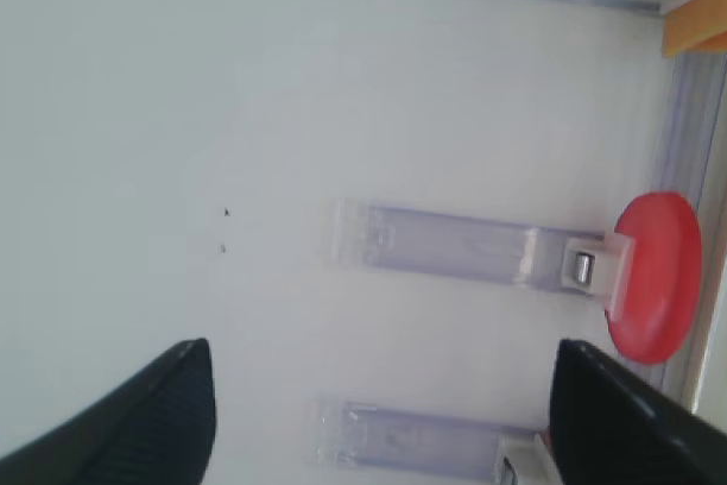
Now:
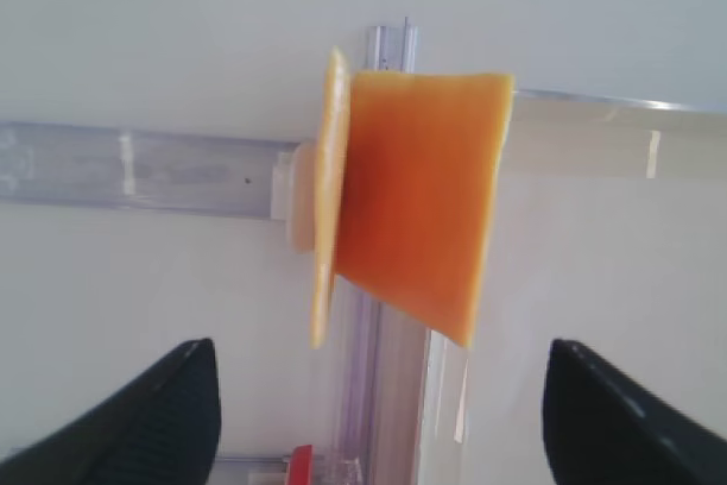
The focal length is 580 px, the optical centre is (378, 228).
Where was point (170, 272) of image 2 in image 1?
[520, 56]
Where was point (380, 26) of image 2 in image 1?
out of view
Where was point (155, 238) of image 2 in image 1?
[512, 25]
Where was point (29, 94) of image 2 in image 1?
out of view
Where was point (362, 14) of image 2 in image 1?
out of view
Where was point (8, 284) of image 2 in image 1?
[390, 56]
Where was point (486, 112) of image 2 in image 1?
out of view
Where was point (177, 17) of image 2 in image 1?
out of view
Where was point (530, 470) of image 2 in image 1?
out of view
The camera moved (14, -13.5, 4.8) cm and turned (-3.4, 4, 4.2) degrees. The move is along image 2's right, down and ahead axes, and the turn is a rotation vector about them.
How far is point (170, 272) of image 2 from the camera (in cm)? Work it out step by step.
In image 1: (520, 56)
Lens distortion: small
Without the rotation = (520, 56) rotated by (3.4, -4, -4.2) degrees = (466, 12)
Shift in x = 466 - 170 = 296 px
Pixels from centre = 466 - 378 = 88 px
Depth = (focal length × move right - pixels from centre × move ahead) / shift = (580 × 14 - 88 × 4.8) / 296 = (8120 - 422.4) / 296 = 7697.6 / 296 = 26.0 cm
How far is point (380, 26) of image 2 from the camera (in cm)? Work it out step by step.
In image 1: out of view, so can't triangulate
Estimated depth ≈ 24.8 cm
